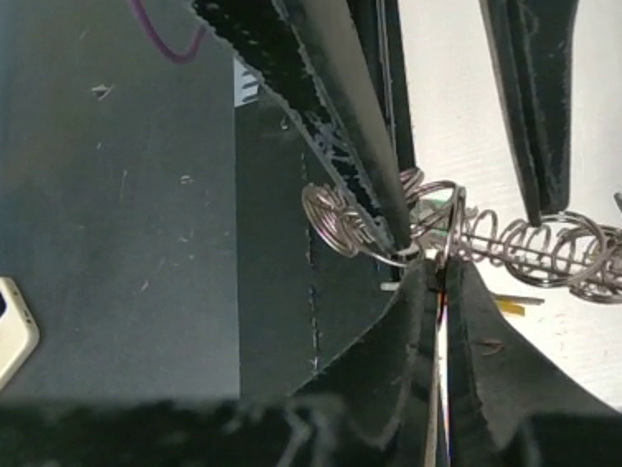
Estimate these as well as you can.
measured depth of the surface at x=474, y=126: 0.449 m
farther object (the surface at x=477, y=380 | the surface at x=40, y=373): the surface at x=40, y=373
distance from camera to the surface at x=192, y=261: 0.577 m
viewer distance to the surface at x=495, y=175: 0.435 m
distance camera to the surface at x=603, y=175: 0.393 m
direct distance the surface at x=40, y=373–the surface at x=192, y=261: 0.186 m
